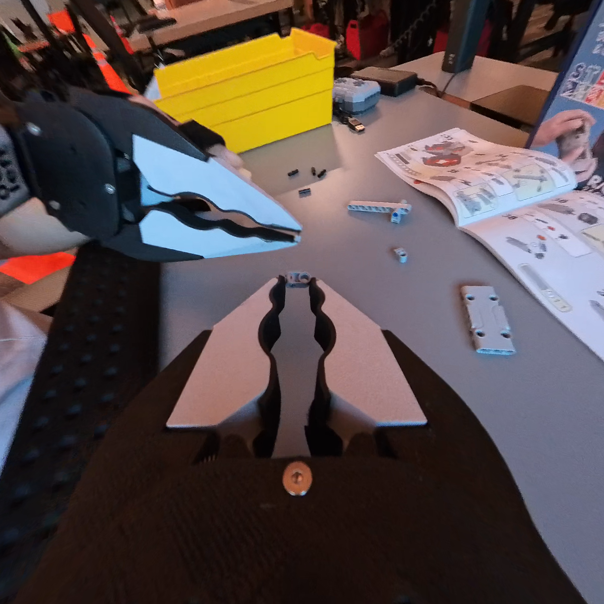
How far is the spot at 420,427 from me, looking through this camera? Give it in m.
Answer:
0.063 m
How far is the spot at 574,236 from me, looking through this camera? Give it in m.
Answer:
0.219 m
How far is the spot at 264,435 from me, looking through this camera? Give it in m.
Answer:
0.174 m
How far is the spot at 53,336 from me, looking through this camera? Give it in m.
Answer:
0.229 m
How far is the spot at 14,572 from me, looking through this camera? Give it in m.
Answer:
0.134 m
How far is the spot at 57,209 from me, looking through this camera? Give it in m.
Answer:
0.159 m
